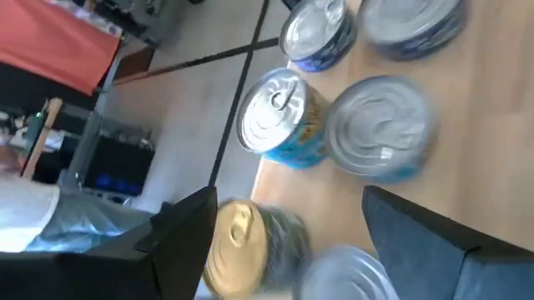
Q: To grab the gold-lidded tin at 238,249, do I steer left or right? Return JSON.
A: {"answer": "left"}
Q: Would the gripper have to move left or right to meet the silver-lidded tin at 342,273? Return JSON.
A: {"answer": "right"}
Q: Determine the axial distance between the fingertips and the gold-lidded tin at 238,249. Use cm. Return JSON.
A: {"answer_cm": 8.5}
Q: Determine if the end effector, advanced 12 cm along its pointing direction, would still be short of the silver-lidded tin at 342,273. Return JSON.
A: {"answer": false}
